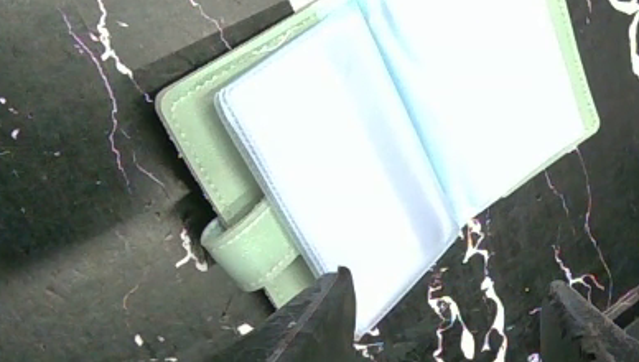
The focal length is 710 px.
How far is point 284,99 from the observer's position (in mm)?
220

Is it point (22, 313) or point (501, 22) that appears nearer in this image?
point (22, 313)

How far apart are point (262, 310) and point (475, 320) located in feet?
0.317

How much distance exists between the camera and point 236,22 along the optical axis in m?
0.227

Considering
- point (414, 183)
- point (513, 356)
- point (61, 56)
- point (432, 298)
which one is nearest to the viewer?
point (61, 56)

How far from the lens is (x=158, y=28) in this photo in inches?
8.59

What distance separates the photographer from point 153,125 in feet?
0.735

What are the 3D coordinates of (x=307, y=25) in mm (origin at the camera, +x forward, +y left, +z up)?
(231, 3, 49)

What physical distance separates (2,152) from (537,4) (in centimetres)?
18.3

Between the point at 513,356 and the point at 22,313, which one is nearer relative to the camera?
the point at 22,313

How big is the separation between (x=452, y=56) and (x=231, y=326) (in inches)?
4.75

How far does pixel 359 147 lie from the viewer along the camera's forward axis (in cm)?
23.5

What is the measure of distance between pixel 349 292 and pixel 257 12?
4.45 inches

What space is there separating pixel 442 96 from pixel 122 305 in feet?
0.413

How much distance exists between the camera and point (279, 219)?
0.225 m

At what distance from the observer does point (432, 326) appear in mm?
285

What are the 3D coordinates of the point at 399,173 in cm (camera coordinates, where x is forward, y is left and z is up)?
(24.6, -2.8, 0.2)

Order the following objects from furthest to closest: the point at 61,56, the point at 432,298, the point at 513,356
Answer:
the point at 513,356 → the point at 432,298 → the point at 61,56

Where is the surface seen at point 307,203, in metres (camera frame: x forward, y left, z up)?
(0.226, 0.003, -0.007)

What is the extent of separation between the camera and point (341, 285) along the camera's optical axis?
0.141 metres

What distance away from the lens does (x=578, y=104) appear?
283 mm

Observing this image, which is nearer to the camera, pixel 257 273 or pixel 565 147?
pixel 257 273

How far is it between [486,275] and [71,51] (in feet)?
0.576
